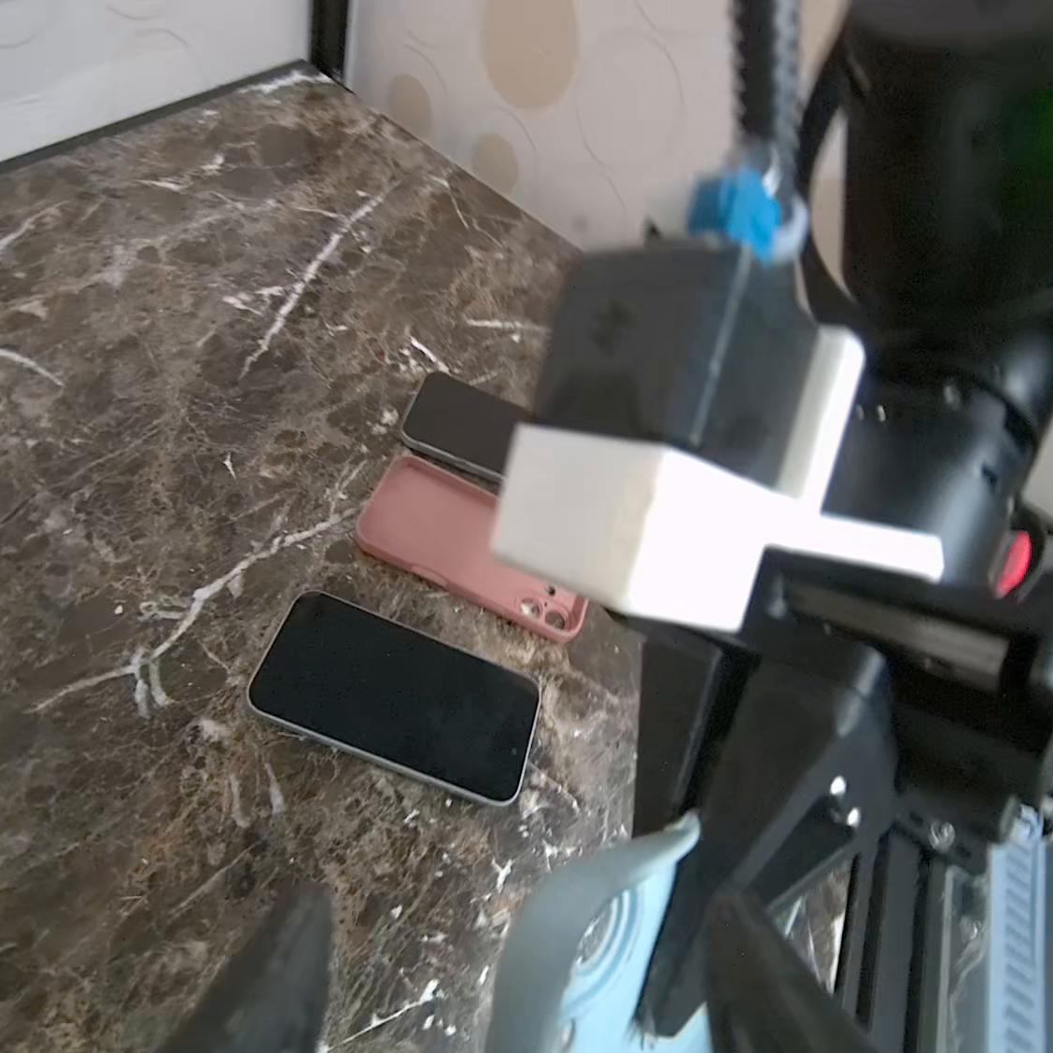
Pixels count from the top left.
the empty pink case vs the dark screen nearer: the dark screen
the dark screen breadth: 7 cm
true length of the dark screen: 15 cm
